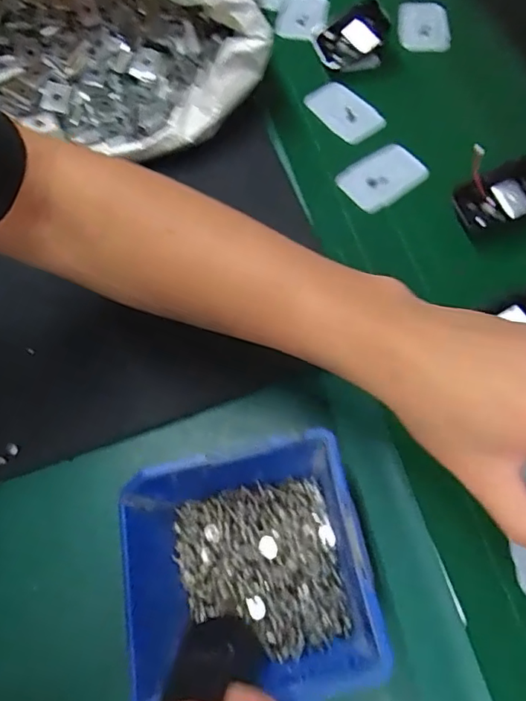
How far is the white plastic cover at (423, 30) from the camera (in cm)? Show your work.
Opposite edges: (397, 28), (449, 28)
Physical size ≈ 5.4 cm
Size in pixels = 449 - 397 = 52 px
Focal length ≈ 540 px
Distance = focal length * physical size / size in pixels = 540 * 5.4 / 52 = 56.1 cm
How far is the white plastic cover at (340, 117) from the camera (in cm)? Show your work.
Opposite edges: (318, 88), (371, 136)
Physical size ≈ 6.5 cm
Size in pixels = sqrt((371 - 318)^2 + (136 - 88)^2) = 72 px
Distance = focal length * physical size / size in pixels = 540 * 6.5 / 72 = 48.8 cm
